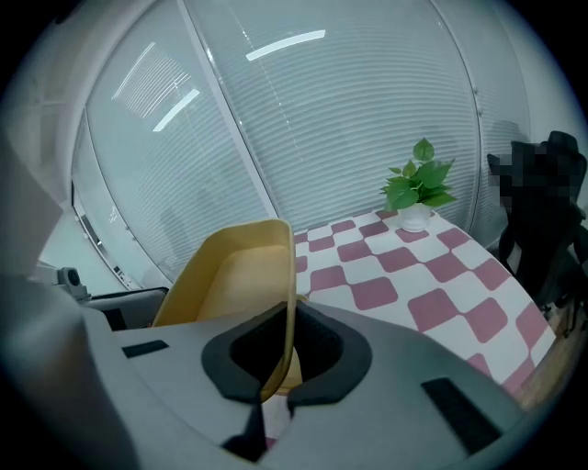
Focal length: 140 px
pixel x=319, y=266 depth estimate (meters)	0.36
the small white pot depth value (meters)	0.28
